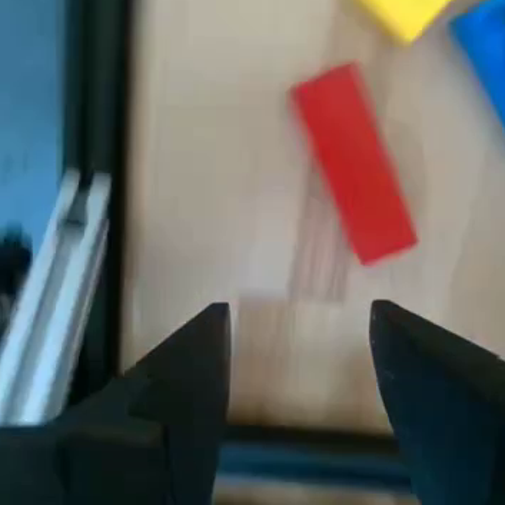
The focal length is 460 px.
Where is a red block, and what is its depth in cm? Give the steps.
Pixel: (329, 99)
Opposite edges: (322, 74), (387, 253)
Size in the image = √((387 − 322)² + (253 − 74)²) = 190 px
Actual size ≈ 7.4 cm
Depth = focal length × actual size / size in the image = 460 × 7.4 / 190 = 17.9 cm
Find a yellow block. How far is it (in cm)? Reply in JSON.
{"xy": [394, 12], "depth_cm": 16.0}
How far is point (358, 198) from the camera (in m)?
0.18
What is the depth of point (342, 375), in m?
0.21
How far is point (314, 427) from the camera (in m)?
0.22
